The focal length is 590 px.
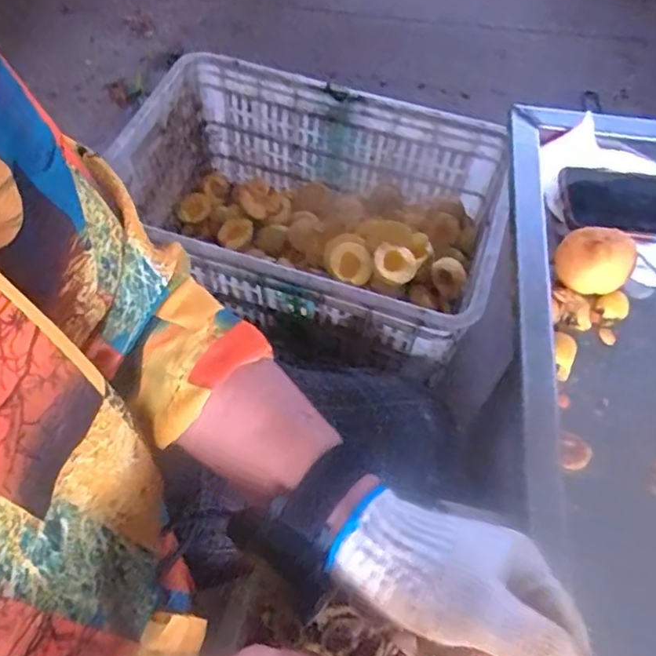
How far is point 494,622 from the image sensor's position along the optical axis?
242 millimetres

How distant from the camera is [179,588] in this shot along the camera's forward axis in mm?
382

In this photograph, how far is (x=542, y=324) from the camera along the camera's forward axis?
432 millimetres

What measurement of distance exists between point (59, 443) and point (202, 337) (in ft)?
0.30

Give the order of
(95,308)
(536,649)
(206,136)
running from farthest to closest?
(206,136) → (95,308) → (536,649)

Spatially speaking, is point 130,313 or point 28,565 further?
point 130,313

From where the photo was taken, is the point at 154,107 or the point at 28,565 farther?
the point at 154,107

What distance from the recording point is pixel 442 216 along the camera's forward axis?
901 mm

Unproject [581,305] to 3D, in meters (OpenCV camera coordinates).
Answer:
(0.216, -0.019, 0.506)

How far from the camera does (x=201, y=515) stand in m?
0.41

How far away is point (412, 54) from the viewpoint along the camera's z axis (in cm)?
154.2

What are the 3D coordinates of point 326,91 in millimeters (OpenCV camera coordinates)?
(-2, -359, 887)

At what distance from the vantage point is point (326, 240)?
82.9 cm

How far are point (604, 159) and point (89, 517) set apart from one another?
0.56m

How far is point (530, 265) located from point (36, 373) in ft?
1.21

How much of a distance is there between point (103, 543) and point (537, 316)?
12.88 inches

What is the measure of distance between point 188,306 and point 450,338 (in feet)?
1.41

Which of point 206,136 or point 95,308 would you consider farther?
point 206,136

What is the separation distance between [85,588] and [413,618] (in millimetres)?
156

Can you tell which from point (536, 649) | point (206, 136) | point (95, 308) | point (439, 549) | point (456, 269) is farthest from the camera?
point (206, 136)

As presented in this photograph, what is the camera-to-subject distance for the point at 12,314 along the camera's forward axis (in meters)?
0.21

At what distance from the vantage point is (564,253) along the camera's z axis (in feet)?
1.66

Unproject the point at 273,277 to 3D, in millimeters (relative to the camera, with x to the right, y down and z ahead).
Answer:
(-66, -61, 701)
